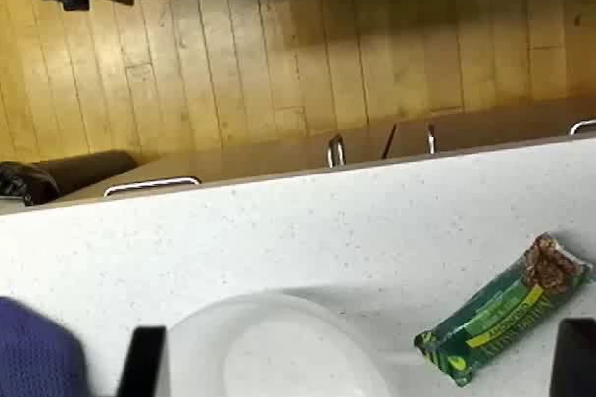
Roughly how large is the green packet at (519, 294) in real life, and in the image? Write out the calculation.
True span ≈ 12.7 cm
Edges: (435, 364), (570, 253)
Span in pixels = √((570 − 435)² + (364 − 253)²) = 175 px
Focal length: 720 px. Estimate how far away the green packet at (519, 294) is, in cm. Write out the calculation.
Depth = focal length × true span ÷ span in pixels = 720 × 12.7 ÷ 175 = 52.3 cm
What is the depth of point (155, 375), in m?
0.14
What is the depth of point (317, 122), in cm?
151.8
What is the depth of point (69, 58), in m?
1.59
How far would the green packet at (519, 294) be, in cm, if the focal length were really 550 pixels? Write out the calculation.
Depth = focal length × true span ÷ span in pixels = 550 × 12.7 ÷ 175 = 39.9 cm
